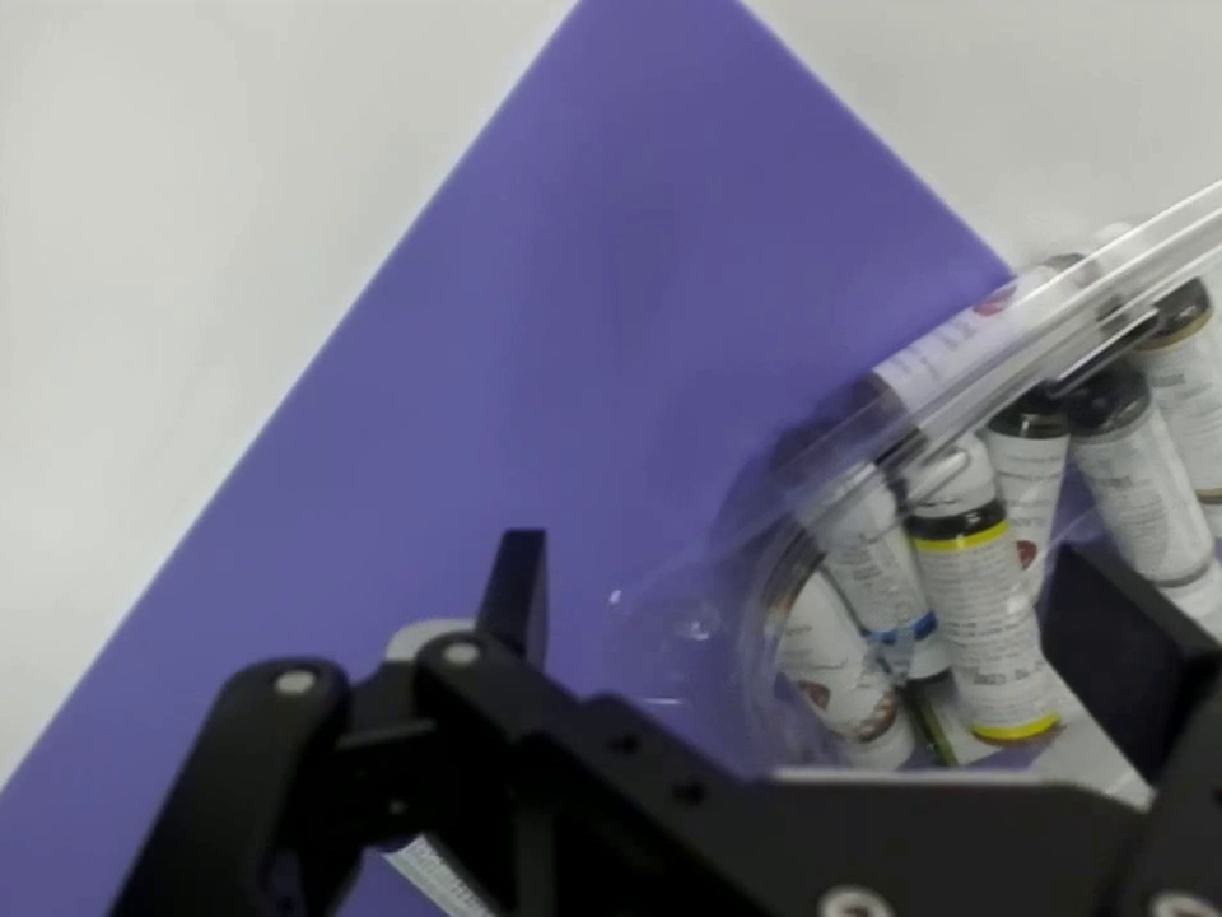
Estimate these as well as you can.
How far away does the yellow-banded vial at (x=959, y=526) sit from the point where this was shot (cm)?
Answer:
23.2
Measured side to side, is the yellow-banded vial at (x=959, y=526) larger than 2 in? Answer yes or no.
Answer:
no
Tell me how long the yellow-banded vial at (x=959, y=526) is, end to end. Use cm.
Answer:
7.7
